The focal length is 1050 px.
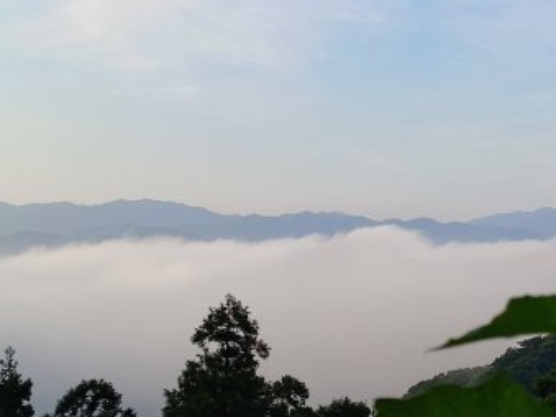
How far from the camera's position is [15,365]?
17.4 m

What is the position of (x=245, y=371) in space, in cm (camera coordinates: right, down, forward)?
(-45, 235, 1522)

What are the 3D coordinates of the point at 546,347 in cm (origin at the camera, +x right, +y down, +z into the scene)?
(506, 261, 1928)

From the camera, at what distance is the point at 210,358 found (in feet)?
51.3

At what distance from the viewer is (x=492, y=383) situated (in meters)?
0.33

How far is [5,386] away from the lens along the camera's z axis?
16857mm

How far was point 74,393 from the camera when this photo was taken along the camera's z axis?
16.7 metres

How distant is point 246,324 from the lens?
15783 mm

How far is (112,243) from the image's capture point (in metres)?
79.9

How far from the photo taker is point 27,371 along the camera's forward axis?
17599 millimetres

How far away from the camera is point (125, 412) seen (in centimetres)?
1666

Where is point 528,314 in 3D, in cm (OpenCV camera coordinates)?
(7, 3, 30)
